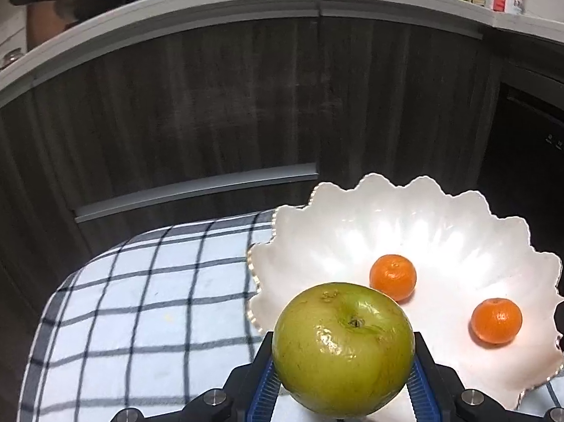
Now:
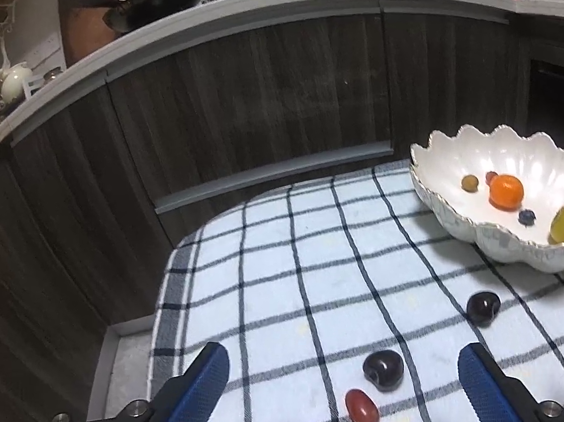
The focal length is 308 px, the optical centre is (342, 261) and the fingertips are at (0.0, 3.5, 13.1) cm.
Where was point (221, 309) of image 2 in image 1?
[67, 377]
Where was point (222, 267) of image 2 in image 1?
[78, 327]
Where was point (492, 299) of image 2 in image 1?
out of view
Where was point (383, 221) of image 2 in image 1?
[231, 299]
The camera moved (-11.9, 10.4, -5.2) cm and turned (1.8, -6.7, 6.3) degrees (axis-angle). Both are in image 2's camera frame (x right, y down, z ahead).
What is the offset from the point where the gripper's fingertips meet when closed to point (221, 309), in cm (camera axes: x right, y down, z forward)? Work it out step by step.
Same point in image 1: (67, 377)
Lens distortion: too large to triangulate
Estimated depth ≈ 27.5 cm
Right of the camera ≈ -11.6 cm
Down from the camera ≈ 4.6 cm
Offset = (right, down, depth) − fingertips = (-11.6, 4.6, 27.5) − (0.0, 3.5, 13.1) = (-11.6, 1.1, 14.4) cm
Is that point where the fingertips would close? no
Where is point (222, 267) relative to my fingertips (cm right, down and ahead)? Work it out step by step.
Same point in image 1: (78, 327)
Lens distortion: too large to triangulate
Estimated depth ≈ 32.1 cm
Right of the camera ≈ -13.2 cm
Down from the camera ≈ 0.7 cm
Offset = (right, down, depth) − fingertips = (-13.2, 0.7, 32.1) − (0.0, 3.5, 13.1) = (-13.2, -2.8, 19.0) cm
Is that point where the fingertips would close? no
